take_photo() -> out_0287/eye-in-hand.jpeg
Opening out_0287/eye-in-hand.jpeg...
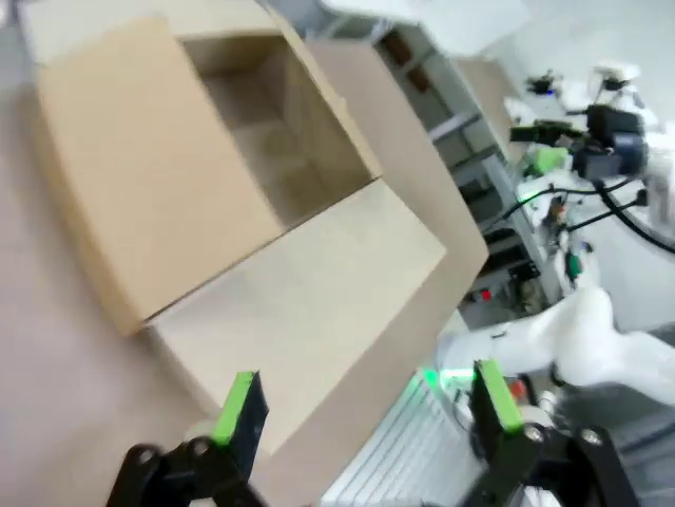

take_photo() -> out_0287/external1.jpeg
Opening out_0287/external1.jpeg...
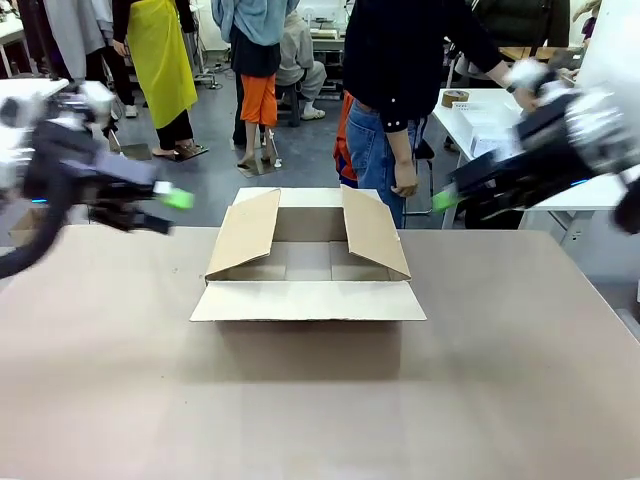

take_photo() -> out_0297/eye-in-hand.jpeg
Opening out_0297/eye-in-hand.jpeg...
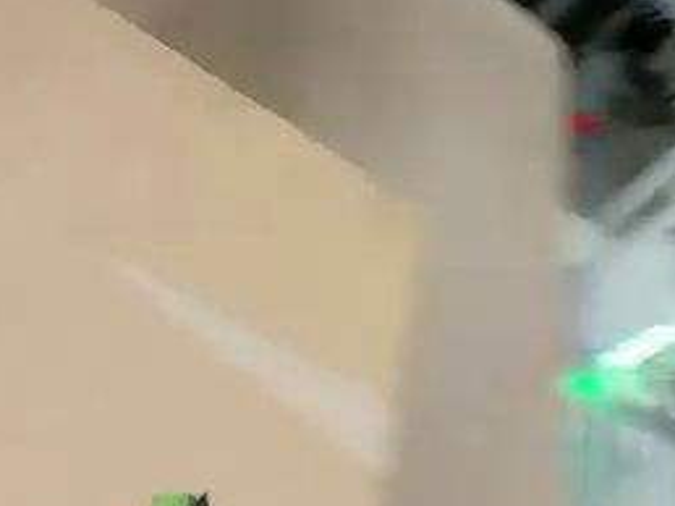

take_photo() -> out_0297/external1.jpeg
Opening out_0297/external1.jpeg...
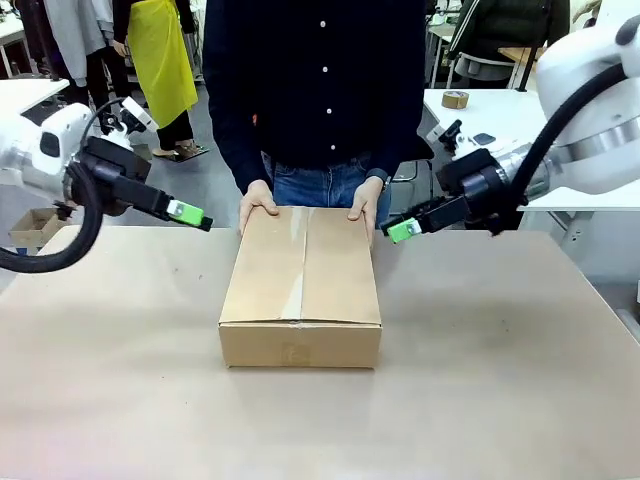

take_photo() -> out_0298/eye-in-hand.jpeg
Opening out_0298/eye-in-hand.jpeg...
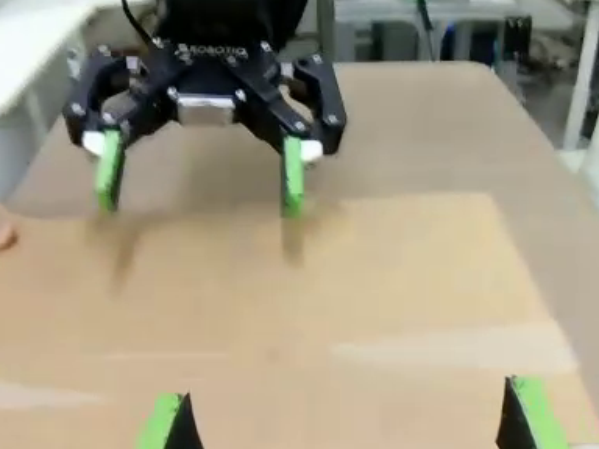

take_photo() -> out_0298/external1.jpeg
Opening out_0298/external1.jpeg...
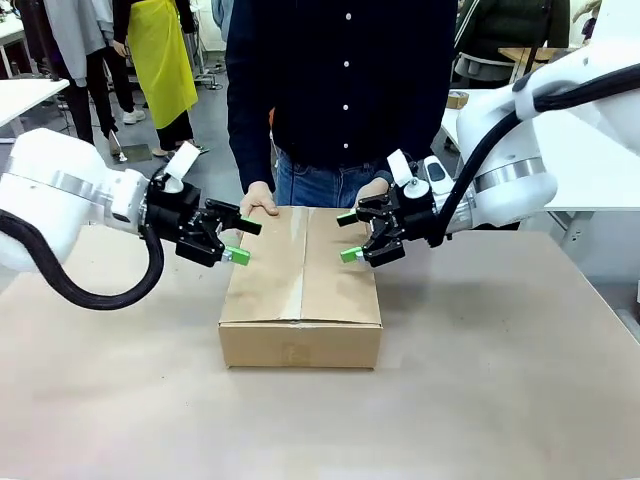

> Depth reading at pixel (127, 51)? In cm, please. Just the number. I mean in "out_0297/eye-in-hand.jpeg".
37.6
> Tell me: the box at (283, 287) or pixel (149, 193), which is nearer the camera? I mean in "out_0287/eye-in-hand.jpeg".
pixel (149, 193)
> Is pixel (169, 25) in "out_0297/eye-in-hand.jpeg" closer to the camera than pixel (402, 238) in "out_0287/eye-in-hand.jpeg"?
no
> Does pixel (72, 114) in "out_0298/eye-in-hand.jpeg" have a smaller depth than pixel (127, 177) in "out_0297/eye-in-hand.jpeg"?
yes
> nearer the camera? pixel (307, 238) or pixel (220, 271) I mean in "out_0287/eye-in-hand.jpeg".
pixel (220, 271)
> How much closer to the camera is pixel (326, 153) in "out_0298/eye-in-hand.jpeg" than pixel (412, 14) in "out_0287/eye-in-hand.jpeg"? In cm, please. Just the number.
90.4
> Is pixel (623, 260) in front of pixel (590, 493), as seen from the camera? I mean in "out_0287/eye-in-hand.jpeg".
no
